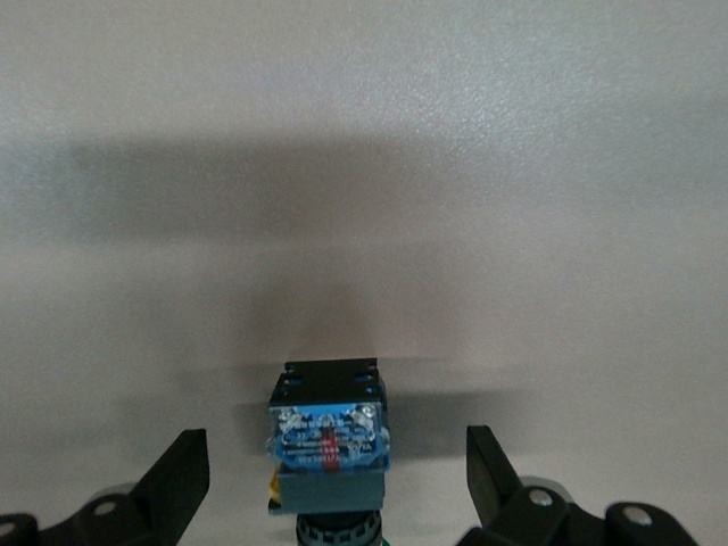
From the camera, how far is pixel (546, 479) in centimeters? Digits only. 16.8
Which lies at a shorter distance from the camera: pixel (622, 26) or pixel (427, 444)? pixel (622, 26)
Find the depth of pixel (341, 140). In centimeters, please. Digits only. 13.3
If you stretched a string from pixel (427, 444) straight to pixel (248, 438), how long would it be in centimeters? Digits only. 6.7
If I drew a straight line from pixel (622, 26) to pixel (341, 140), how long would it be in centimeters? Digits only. 8.7
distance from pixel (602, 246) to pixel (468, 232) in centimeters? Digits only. 4.5
